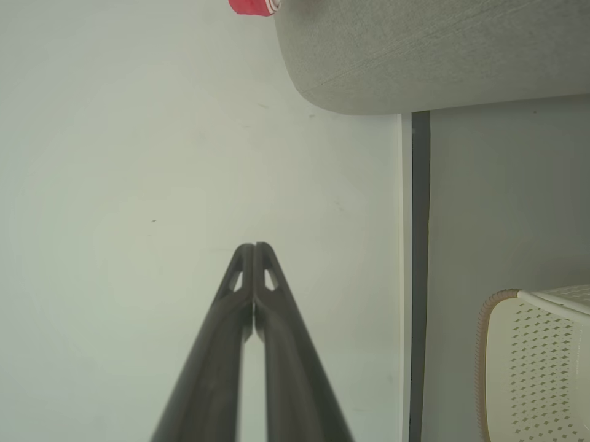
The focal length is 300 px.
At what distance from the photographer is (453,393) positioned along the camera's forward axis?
0.647m

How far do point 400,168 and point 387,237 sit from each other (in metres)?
0.151

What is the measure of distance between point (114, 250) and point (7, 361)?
34.9cm

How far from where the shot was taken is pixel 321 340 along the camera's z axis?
71.6 centimetres

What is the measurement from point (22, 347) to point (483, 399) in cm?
85.4

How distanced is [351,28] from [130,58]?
0.431m

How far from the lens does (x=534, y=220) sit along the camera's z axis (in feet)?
1.512

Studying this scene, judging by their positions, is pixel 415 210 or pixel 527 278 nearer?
pixel 527 278

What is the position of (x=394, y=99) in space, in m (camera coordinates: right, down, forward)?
(0.085, -0.104, 0.276)

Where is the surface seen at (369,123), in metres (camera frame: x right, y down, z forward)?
(0.146, -0.193, 0.632)

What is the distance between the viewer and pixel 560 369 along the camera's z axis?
42.9 cm

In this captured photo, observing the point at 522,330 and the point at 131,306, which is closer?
the point at 522,330

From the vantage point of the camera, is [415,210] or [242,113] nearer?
[242,113]

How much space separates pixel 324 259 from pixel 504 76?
522 mm

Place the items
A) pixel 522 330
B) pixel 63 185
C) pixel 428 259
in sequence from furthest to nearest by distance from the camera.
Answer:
pixel 428 259 → pixel 63 185 → pixel 522 330

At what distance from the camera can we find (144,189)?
1.809 ft

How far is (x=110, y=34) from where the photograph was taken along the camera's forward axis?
1.602ft

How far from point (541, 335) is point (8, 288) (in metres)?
0.904

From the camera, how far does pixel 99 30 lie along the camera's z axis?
0.483 metres

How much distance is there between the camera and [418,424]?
763 mm

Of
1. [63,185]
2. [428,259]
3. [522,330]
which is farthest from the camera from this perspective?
[428,259]

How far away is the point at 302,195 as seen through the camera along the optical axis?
63.2cm

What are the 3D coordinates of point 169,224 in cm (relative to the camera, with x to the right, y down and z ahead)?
(-24.7, 0.6, 57.7)
